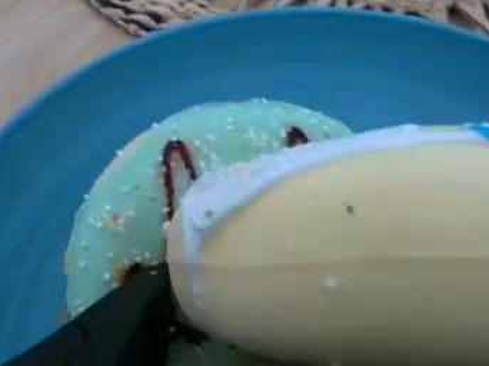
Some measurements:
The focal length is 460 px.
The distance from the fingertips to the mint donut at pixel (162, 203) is 2.8 cm.
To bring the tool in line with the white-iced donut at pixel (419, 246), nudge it right.
